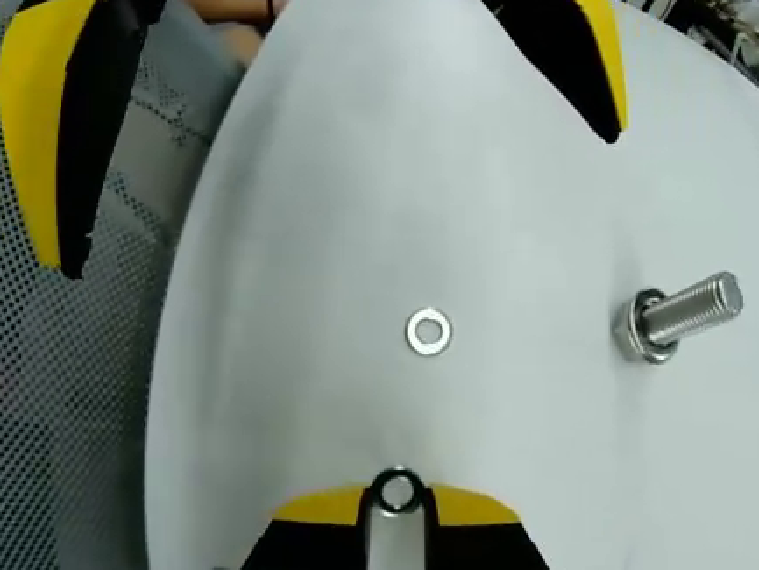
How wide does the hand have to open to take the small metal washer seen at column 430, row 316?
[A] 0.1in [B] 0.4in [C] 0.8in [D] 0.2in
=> C
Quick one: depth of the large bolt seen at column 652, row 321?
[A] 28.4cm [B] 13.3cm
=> B
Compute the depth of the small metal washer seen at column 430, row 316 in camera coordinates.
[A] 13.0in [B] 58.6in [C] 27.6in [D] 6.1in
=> D
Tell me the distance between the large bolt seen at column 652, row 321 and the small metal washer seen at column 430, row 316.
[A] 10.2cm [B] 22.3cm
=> A
